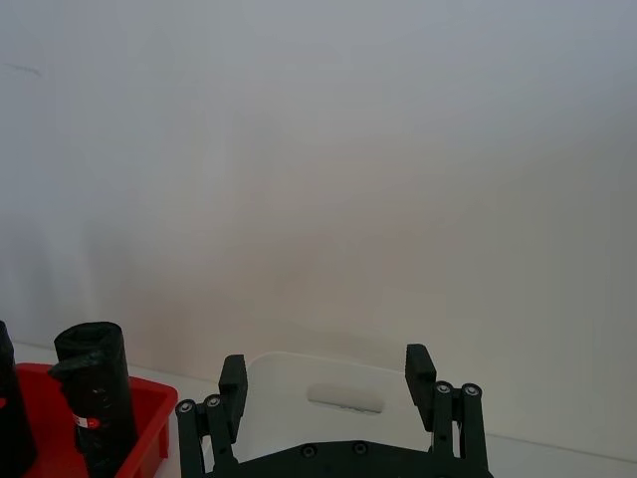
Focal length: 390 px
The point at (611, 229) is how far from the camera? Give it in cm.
35.3

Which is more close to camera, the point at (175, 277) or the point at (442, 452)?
point at (442, 452)

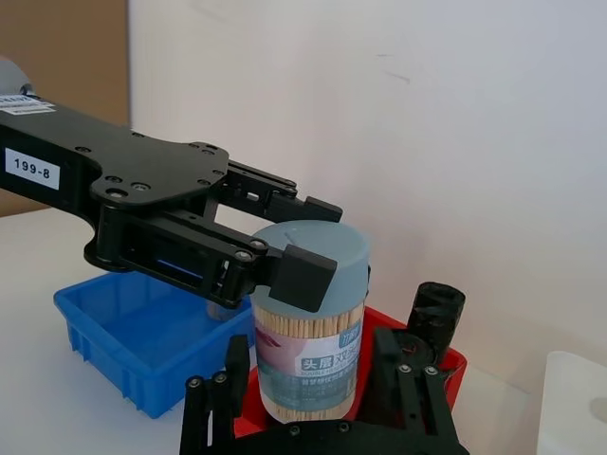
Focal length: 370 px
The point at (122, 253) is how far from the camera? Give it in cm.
11.4

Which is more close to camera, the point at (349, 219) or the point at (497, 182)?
point at (497, 182)

